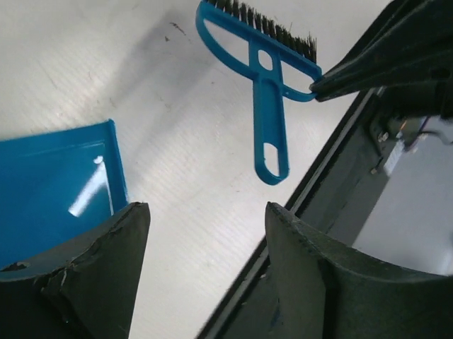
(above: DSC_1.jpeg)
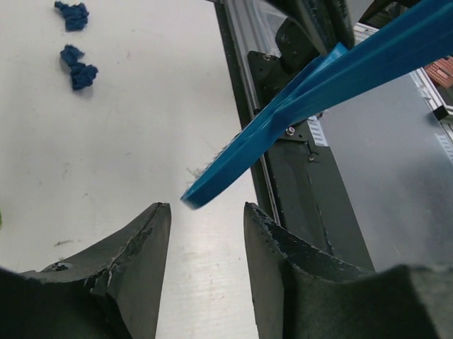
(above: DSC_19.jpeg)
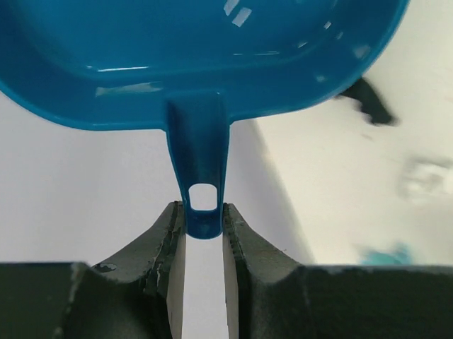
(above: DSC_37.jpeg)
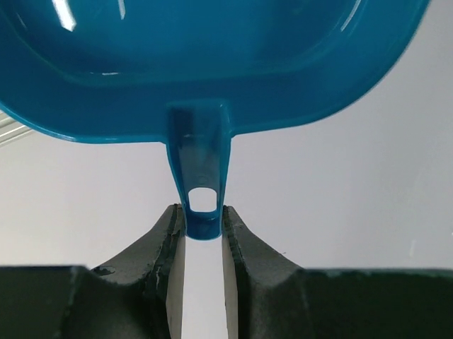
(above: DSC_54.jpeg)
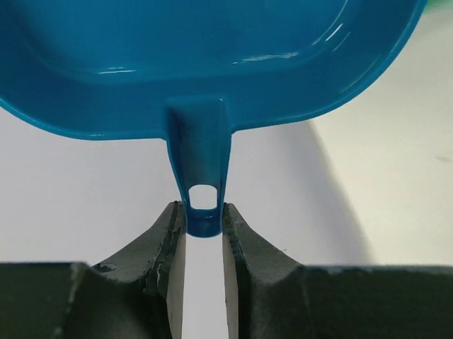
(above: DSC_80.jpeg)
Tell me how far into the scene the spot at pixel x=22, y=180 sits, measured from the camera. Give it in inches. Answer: Somewhere near 17.9 inches.
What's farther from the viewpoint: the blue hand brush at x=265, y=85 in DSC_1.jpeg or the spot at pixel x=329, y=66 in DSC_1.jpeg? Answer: The spot at pixel x=329, y=66 in DSC_1.jpeg is the farther one.
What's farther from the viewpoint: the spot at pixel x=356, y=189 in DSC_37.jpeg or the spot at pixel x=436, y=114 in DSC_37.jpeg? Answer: Farther: the spot at pixel x=356, y=189 in DSC_37.jpeg
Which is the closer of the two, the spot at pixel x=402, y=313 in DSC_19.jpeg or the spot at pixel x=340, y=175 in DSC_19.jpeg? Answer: Pretty sure it's the spot at pixel x=402, y=313 in DSC_19.jpeg.
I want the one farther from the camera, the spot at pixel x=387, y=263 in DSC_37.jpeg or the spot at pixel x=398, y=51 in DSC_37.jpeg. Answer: Probably the spot at pixel x=387, y=263 in DSC_37.jpeg.
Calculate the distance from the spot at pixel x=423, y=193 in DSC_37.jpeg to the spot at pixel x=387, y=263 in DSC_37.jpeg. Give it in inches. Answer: Just about 4.7 inches.
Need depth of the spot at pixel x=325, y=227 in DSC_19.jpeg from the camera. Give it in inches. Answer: The camera is 17.3 inches from the spot at pixel x=325, y=227 in DSC_19.jpeg.
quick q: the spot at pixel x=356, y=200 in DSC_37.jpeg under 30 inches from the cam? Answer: Yes.
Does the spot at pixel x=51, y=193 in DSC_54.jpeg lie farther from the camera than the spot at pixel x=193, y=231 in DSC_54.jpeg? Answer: Yes.
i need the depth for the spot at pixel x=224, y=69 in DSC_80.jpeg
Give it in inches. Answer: About 4.2 inches.
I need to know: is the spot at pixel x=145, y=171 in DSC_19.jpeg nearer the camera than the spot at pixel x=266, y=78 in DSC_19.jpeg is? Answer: Yes.
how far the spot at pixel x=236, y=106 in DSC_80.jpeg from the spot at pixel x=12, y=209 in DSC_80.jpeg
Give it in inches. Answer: Close to 18.9 inches.
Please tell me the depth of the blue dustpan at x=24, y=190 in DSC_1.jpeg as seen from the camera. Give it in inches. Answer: It's about 8.8 inches away.
